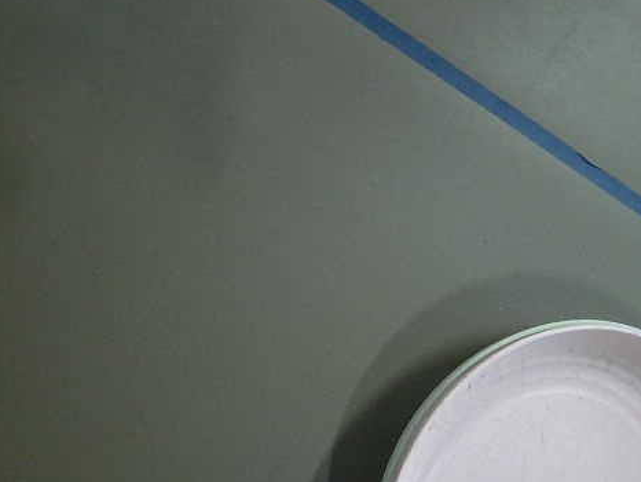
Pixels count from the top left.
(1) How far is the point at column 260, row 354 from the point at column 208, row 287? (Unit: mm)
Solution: roughly 43 mm
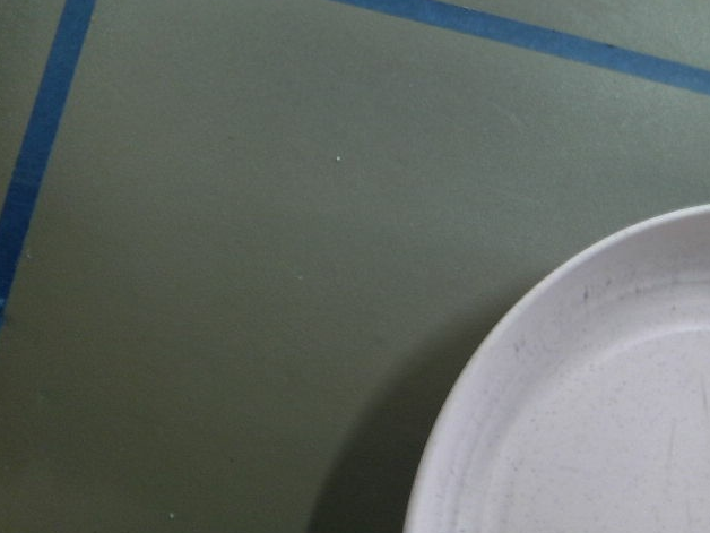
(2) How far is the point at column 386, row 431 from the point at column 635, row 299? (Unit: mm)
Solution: roughly 94 mm
